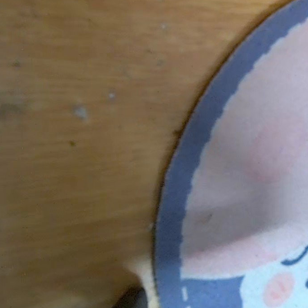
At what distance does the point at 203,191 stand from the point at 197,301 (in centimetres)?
3.8

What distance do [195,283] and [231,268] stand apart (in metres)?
0.01

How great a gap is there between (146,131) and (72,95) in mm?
20

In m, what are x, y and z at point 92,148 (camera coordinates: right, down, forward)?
(-0.015, -0.002, 0.085)

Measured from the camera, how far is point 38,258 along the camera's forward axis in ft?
0.30

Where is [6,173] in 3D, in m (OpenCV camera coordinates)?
(-0.033, 0.004, 0.082)

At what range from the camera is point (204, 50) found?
0.08m

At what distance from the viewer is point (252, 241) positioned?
106 mm

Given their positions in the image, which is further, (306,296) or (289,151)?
(306,296)

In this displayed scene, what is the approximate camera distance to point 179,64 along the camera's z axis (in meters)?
0.08

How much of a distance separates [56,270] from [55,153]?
0.03 m

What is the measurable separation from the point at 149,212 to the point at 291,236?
5.7 centimetres

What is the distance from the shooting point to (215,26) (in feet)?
0.27

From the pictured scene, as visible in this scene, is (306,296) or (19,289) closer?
(19,289)

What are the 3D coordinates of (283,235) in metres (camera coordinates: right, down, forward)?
(0.049, 0.029, 0.108)

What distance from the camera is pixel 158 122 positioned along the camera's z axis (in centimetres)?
8.6

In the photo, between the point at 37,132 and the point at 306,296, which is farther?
the point at 306,296

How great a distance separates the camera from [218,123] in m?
0.09

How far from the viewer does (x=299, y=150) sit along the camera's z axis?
0.324 feet

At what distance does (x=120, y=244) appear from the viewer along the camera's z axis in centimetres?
9.5
